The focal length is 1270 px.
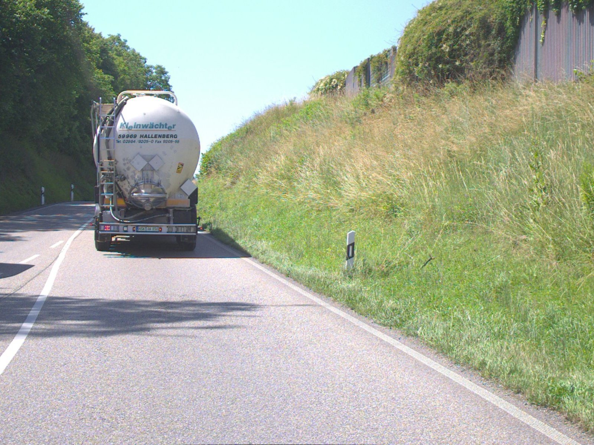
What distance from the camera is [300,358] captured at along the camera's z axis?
1203 cm

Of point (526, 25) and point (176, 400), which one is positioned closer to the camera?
point (176, 400)

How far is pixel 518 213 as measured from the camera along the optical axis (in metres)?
21.2

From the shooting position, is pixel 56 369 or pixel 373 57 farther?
pixel 373 57

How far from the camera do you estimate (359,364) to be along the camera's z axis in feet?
38.0

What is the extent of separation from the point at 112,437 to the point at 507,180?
15545 millimetres

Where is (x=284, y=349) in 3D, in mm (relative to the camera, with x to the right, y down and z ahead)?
(-127, 1269, 12798)

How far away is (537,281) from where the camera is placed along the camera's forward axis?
55.3ft

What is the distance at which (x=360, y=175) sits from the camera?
1324 inches

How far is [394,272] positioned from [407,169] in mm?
7707

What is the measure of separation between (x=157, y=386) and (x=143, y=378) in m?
0.53

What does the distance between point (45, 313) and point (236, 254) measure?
12564 mm

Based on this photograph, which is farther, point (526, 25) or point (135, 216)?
point (526, 25)

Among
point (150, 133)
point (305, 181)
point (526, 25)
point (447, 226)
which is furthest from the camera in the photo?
point (305, 181)

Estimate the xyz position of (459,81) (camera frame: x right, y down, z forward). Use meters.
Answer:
(5.06, -4.36, 39.60)

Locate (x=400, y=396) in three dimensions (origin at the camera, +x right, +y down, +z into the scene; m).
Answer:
(0.80, 1.34, 9.83)

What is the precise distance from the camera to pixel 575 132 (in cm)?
2291

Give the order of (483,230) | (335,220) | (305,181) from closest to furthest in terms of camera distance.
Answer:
(483,230) → (335,220) → (305,181)

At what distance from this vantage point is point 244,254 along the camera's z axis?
95.2 feet

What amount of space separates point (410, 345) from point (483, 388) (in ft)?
9.12

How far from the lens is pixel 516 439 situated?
8.08 meters

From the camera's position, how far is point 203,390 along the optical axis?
10103 millimetres

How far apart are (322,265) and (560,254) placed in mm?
6663
